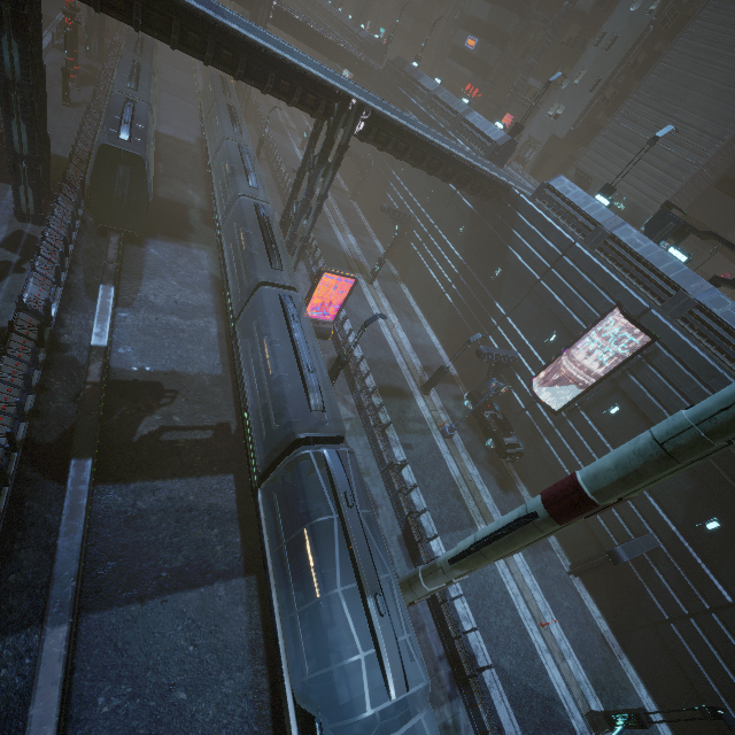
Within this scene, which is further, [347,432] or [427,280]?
[427,280]

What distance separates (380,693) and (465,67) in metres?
58.5

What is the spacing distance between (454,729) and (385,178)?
42543 millimetres

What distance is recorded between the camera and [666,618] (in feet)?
56.3

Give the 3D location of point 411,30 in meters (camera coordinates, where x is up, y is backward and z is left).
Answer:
(53.14, -57.94, -6.97)

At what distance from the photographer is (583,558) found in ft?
67.4

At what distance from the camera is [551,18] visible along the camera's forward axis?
3634 cm

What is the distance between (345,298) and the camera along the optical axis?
22.6m

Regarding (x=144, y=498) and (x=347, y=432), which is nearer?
(x=144, y=498)

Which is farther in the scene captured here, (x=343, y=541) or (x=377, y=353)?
(x=377, y=353)

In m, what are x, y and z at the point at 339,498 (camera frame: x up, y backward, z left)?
(-3.88, -10.85, 0.83)

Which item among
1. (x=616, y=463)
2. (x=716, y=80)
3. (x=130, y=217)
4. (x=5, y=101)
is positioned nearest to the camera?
(x=616, y=463)

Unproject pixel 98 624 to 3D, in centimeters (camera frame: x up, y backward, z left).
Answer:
(-788, -1128, 827)

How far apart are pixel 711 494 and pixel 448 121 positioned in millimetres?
33389

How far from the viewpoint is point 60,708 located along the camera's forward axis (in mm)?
9430

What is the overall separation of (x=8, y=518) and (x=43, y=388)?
5096 millimetres

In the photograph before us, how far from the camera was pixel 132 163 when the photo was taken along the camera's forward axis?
1958cm

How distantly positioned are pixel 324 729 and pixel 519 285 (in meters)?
24.6

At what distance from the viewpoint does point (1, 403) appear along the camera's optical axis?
1252 cm

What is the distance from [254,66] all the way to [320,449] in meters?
17.5

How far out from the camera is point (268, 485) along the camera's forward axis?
13.3m

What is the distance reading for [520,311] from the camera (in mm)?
24984

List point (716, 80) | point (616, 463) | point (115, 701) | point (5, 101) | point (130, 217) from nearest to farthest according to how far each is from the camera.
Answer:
point (616, 463) → point (115, 701) → point (5, 101) → point (130, 217) → point (716, 80)
